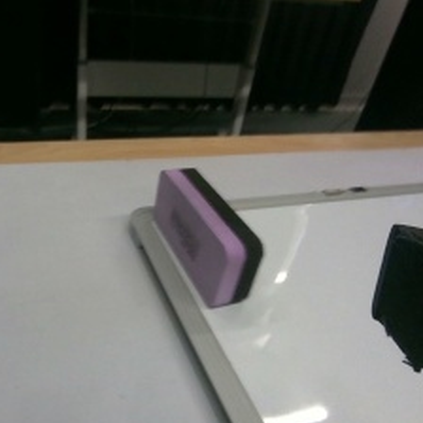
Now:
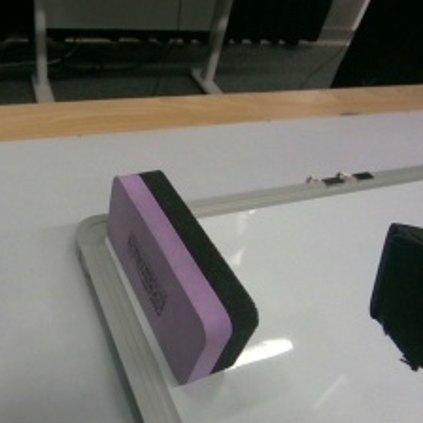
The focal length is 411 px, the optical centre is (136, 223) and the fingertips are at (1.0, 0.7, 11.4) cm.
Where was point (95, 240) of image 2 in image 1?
[145, 222]
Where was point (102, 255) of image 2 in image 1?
[151, 232]
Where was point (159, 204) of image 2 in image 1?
[194, 186]
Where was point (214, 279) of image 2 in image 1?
[232, 225]
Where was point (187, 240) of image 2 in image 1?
[214, 205]
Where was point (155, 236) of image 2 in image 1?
[191, 203]
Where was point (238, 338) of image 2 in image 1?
[251, 263]
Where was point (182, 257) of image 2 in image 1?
[210, 214]
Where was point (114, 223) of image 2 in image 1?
[159, 206]
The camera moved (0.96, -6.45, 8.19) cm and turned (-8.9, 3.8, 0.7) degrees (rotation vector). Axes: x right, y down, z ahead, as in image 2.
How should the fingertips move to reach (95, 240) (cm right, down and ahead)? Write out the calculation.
Same point in image 1: (145, 222)
Lens distortion: small
With the camera's turn undone = (145, 222) rotated by (8.9, -3.8, -0.7) degrees = (117, 158)
Parallax in y = 158 - 240 = -82 px
Pixels from centre = 158 - 223 = -65 px
Depth = (focal length * move down - pixels from centre * move ahead) / parallax = (411 * (-6.45) - (-65) * 8.19) / (-82) = (-2650.95 - (-532.35)) / (-82) = -2118.6 / (-82) = 25.8 cm
Right of the camera = (x - centre x) * depth / focal length = (95 - 136) * 25.8 / 411 = -2.6 cm
Down from the camera = (y - centre y) * depth / focal length = (240 - 223) * 25.8 / 411 = 1.1 cm
Offset = (right, down, depth) - fingertips = (-2.6, 1.1, 25.8) - (1.0, 0.7, 11.4) = (-3.6, 0.4, 14.4) cm
Between the fingers? no
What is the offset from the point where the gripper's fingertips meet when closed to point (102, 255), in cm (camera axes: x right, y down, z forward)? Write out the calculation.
Same point in image 1: (151, 232)
Lens distortion: small
With the camera's turn undone = (151, 232) rotated by (8.9, -3.8, -0.7) degrees = (123, 168)
Parallax in y = 168 - 255 = -87 px
Pixels from centre = 168 - 223 = -55 px
Depth = (focal length * move down - pixels from centre * move ahead) / parallax = (411 * (-6.45) - (-55) * 8.19) / (-87) = (-2650.95 - (-450.45)) / (-87) = -2200.5 / (-87) = 25.3 cm
Right of the camera = (x - centre x) * depth / focal length = (102 - 136) * 25.3 / 411 = -2.1 cm
Down from the camera = (y - centre y) * depth / focal length = (255 - 223) * 25.3 / 411 = 2.0 cm
Offset = (right, down, depth) - fingertips = (-2.1, 2.0, 25.3) - (1.0, 0.7, 11.4) = (-3.1, 1.3, 13.9) cm
Between the fingers? no
